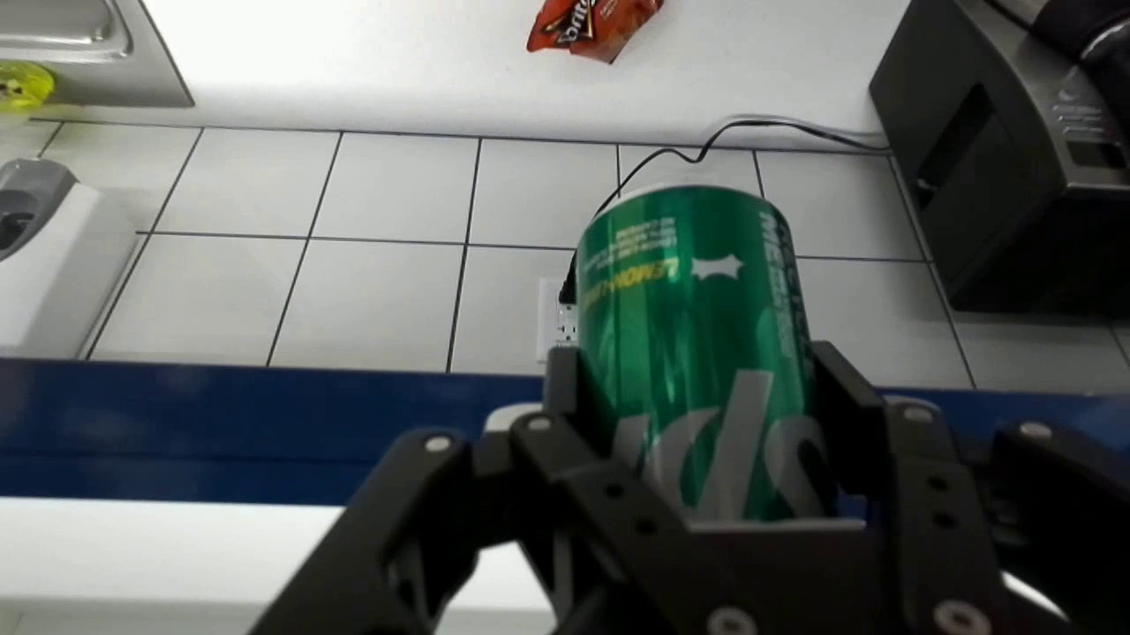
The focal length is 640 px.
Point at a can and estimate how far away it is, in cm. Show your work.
Position in the image: (694, 291)
Edge pixels: (584, 372), (809, 343)
Apparent span = √((809 − 584)² + (372 − 343)²) = 227 px
Physical span ≈ 5.1 cm
Distance from the camera = focal length × physical span / apparent span = 640 × 5.1 / 227 = 14.4 cm
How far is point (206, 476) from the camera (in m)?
0.311
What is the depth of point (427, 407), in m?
0.337
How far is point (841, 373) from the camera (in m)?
0.142
